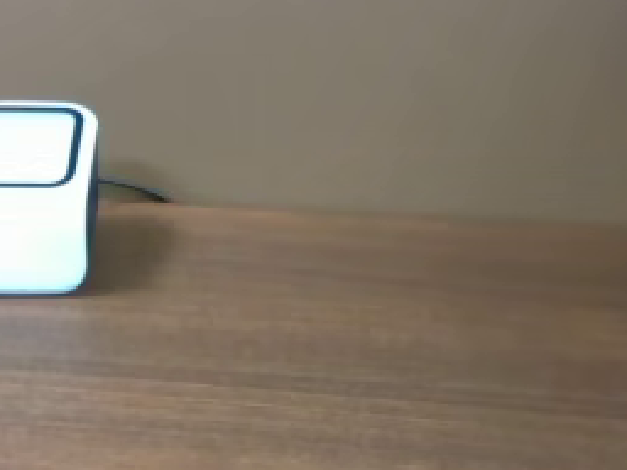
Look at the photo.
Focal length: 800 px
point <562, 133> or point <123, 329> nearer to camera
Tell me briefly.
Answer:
point <123, 329>
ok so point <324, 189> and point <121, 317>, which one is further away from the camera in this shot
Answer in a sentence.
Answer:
My answer is point <324, 189>.
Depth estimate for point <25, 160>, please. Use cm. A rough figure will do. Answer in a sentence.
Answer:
It's about 50 cm away.
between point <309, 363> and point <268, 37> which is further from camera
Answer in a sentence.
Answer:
Point <268, 37> sits farther back.
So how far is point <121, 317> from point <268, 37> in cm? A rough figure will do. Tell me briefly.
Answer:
roughly 24 cm
